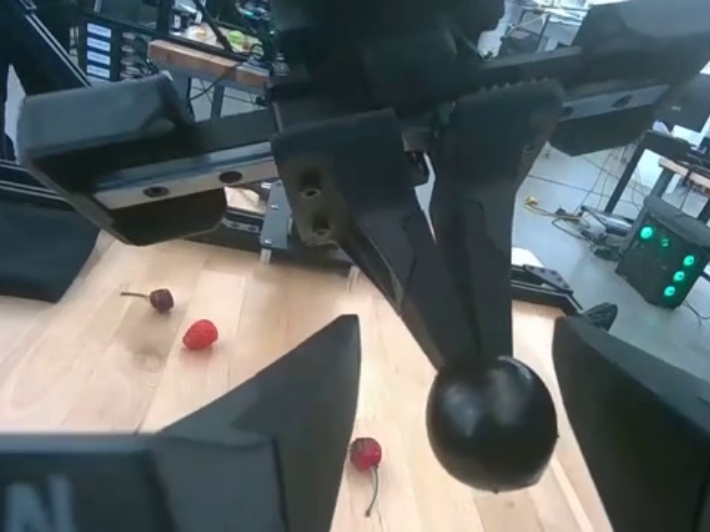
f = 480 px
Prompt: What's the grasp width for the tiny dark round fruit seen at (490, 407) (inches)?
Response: The breadth of the tiny dark round fruit seen at (490, 407) is about 0.9 inches.

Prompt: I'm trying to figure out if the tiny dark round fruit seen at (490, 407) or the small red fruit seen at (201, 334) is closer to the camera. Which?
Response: Depth-wise, of the tiny dark round fruit seen at (490, 407) and the small red fruit seen at (201, 334), the nearer is the tiny dark round fruit.

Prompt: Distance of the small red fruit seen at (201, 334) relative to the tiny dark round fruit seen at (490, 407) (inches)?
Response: As the crow flies, the tiny dark round fruit seen at (490, 407) to the small red fruit seen at (201, 334) is 14.4 inches.

